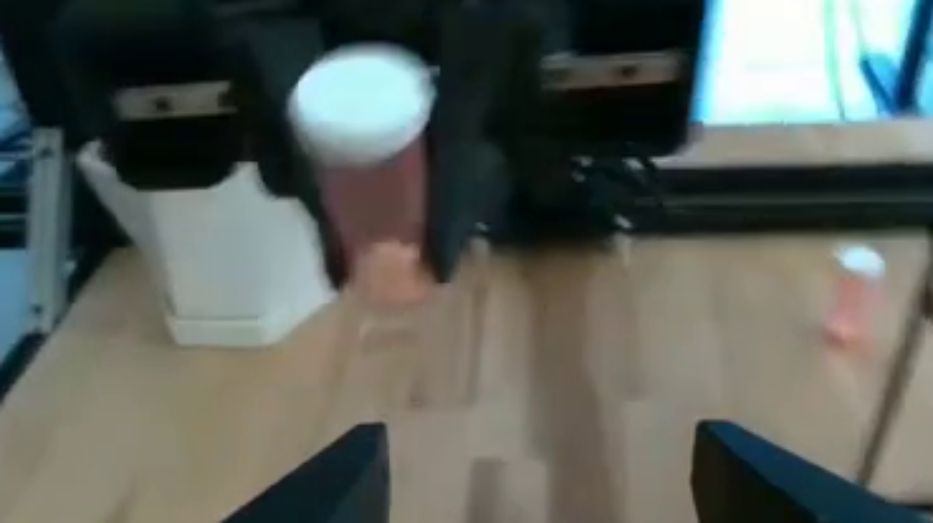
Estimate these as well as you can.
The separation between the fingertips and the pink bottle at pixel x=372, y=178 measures 8.4 cm.
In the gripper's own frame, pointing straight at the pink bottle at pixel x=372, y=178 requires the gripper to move up.
